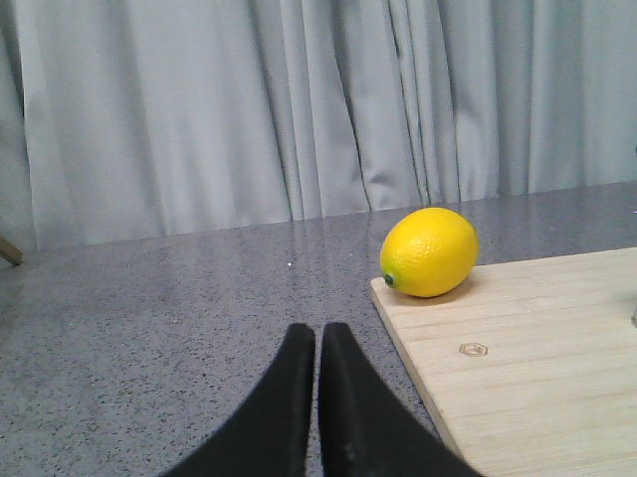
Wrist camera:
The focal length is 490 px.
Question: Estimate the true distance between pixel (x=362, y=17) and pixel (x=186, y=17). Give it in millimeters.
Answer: About 242 mm apart.

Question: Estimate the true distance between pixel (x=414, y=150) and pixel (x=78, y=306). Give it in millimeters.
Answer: About 495 mm apart.

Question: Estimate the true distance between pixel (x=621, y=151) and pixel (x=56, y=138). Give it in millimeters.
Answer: About 849 mm apart.

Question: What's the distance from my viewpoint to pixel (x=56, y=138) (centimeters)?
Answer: That's 67.4 cm.

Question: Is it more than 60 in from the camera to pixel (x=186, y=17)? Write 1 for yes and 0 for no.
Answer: 0

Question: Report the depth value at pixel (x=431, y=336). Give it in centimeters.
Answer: About 32.6 cm from the camera.

